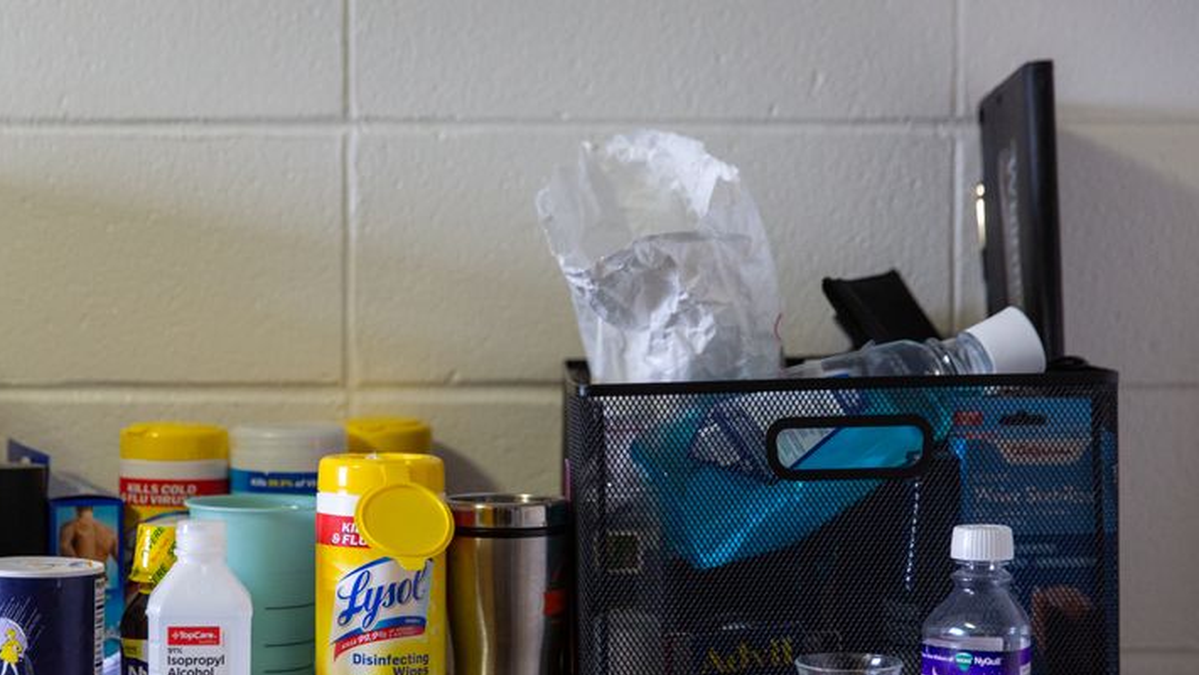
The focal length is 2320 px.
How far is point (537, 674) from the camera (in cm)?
148.7
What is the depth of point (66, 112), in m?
1.79
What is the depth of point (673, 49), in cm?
178.1
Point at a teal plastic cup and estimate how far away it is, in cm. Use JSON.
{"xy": [275, 604], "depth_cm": 149.5}
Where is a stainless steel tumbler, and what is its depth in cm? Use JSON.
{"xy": [510, 631], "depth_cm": 148.1}
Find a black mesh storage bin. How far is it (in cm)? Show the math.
Location: (828, 561)
Opposite edges: (580, 596), (1112, 515)
Apparent size = √((1112 − 580)² + (596 − 515)²) = 538 px
Actual size ≈ 33.5 cm
Distance = focal length × actual size / apparent size = 2320 × 33.5 / 538 = 144.5 cm
